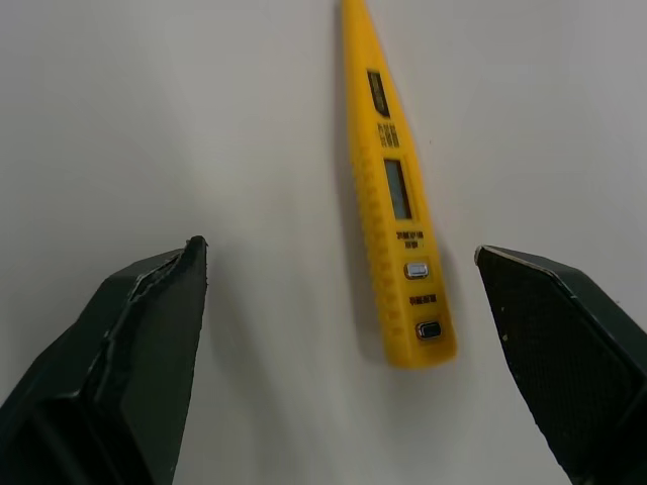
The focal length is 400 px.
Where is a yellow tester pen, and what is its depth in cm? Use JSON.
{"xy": [419, 333], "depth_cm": 9.6}
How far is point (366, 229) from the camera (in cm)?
10.3
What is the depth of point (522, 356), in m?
0.082
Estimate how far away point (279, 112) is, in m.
0.110
